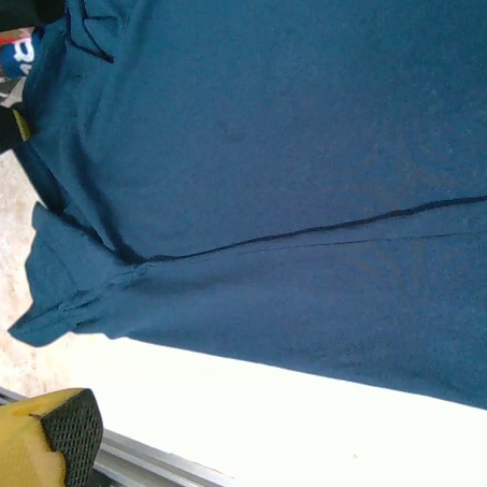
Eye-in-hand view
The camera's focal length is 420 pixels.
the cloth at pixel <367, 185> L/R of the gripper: right
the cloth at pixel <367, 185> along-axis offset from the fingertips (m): 0.189
